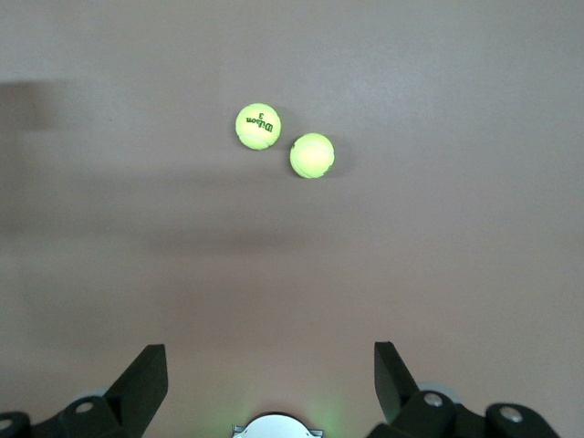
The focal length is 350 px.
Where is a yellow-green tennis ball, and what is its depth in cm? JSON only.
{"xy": [258, 127], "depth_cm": 51.1}
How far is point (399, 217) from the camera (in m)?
0.596
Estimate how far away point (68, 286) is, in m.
0.664
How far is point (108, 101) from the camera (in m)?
0.571
